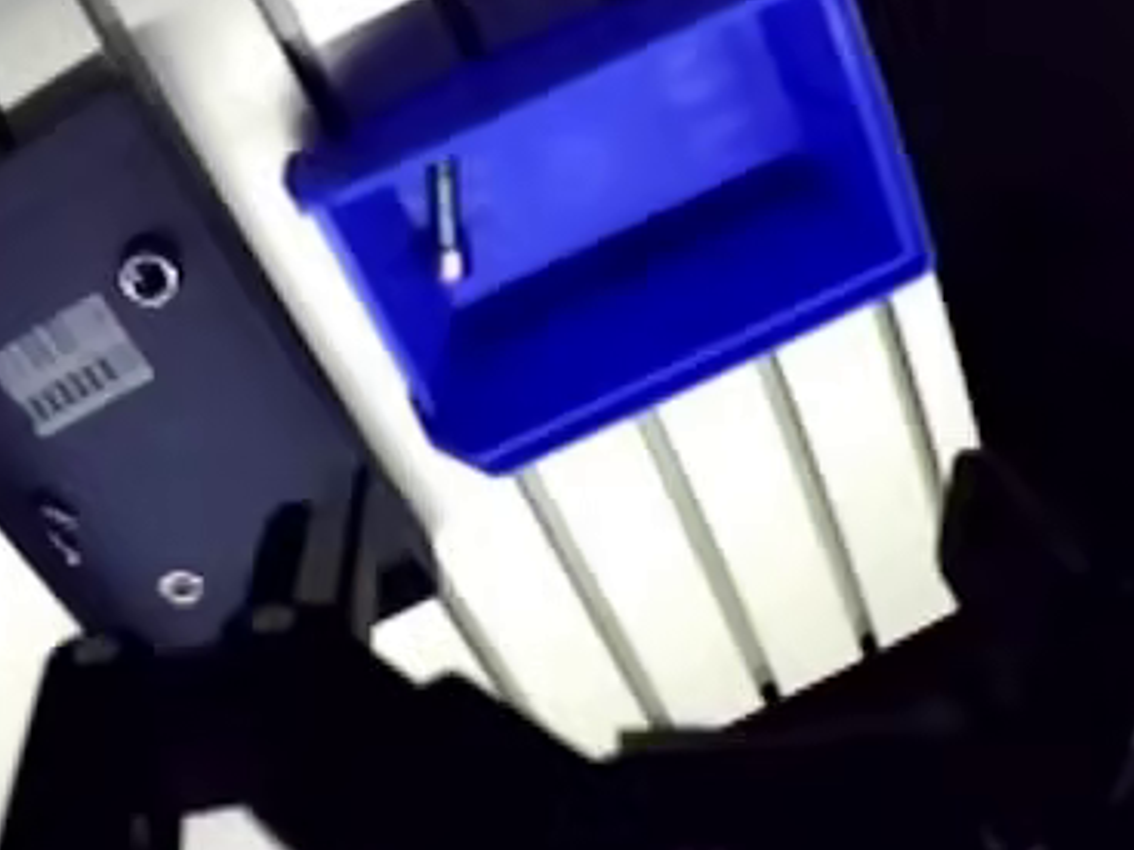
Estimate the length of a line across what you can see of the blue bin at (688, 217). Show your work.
Actual size ≈ 17.0 cm
Edge pixels: (376, 320), (878, 85)
Apparent size = √((878 − 376)² + (320 − 85)²) = 554 px
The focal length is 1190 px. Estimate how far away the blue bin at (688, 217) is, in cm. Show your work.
Distance from the camera = focal length × actual size ÷ apparent size = 1190 × 17.0 ÷ 554 = 36.5 cm
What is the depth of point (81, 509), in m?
0.421
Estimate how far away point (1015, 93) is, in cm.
139.4
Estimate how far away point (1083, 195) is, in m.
1.468
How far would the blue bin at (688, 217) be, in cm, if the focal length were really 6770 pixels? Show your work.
Distance from the camera = focal length × actual size ÷ apparent size = 6770 × 17.0 ÷ 554 = 207.7 cm
